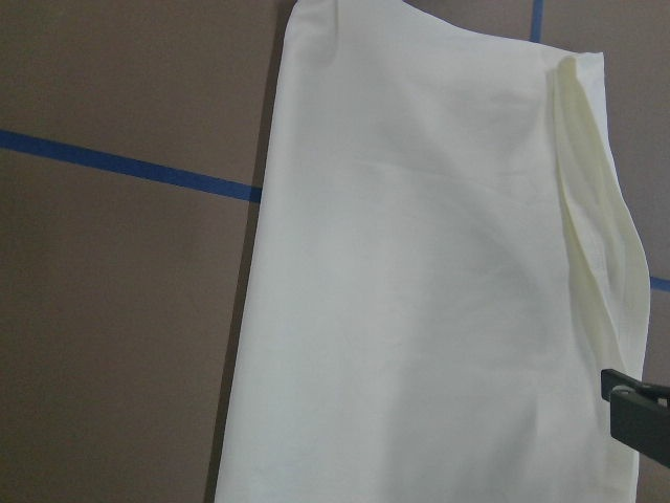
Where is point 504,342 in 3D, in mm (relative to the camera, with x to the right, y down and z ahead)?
(122, 64, 353)

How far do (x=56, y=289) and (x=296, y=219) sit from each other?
143mm

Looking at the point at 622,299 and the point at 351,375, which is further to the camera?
the point at 622,299

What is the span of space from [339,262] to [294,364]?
0.071 meters

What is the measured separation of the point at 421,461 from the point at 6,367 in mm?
255

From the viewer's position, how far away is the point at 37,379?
0.264 m

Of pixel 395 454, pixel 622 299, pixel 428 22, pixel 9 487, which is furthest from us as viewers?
pixel 622 299

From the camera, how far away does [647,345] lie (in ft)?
1.339

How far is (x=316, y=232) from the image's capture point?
1.035 ft

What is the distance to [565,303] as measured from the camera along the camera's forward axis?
1.219 feet

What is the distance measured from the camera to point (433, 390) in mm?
333

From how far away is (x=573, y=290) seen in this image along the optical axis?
375 millimetres

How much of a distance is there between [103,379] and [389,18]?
1.003ft

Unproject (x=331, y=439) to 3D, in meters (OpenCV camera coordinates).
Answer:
(-0.003, 0.118, 0.311)

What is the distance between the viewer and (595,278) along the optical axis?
0.385 metres

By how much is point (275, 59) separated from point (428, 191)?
13.7 centimetres

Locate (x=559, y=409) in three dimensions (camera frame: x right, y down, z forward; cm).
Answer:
(16.7, 11.5, 36.3)

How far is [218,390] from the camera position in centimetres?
29.3

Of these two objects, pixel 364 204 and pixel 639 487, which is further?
pixel 639 487

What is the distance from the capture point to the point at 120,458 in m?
0.274

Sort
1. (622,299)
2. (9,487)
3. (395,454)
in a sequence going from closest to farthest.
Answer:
(9,487), (395,454), (622,299)

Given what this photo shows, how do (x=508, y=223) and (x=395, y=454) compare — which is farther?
(x=508, y=223)

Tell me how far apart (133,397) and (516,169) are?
12.14 inches
